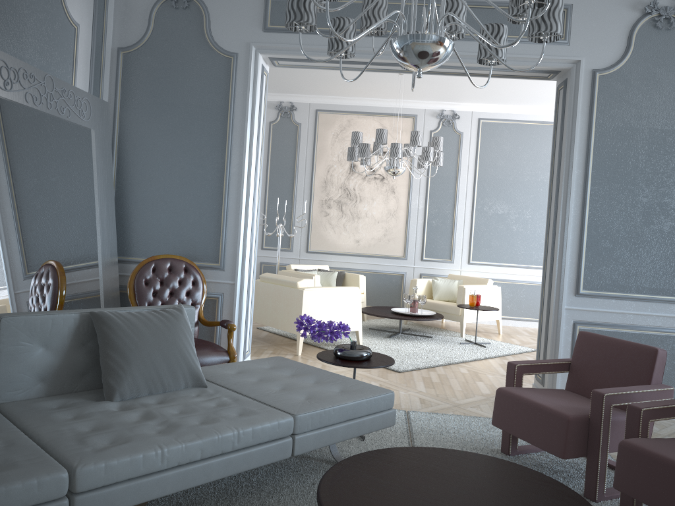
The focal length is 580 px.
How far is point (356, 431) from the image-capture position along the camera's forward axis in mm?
2390

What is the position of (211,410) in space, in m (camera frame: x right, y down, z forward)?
(-0.46, 0.61, 2.14)

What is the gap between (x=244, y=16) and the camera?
3860 millimetres

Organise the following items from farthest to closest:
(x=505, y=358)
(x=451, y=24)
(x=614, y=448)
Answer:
(x=505, y=358) → (x=614, y=448) → (x=451, y=24)

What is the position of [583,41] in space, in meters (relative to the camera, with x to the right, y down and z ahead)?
(1.56, -1.28, 3.70)

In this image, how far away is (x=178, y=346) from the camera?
236 cm

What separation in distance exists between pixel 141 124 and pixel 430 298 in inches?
162

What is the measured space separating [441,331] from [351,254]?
159 centimetres

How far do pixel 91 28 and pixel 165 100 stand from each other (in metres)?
0.60

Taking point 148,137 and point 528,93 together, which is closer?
point 148,137

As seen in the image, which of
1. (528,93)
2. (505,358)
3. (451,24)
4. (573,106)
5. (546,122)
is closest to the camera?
(451,24)

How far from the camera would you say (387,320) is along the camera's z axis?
277 inches

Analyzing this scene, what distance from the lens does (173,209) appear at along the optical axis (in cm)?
392

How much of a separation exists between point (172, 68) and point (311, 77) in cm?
284

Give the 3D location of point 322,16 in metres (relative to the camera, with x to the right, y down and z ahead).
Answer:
(-0.10, -1.48, 3.82)

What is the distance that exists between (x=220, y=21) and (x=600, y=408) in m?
3.19

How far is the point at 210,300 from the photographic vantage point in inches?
154

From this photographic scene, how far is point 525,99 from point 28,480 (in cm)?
660

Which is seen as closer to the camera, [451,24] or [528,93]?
[451,24]

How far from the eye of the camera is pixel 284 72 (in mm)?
6392

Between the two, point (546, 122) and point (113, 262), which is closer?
point (113, 262)

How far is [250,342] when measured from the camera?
4.14m

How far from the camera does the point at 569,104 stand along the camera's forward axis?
3.73 m
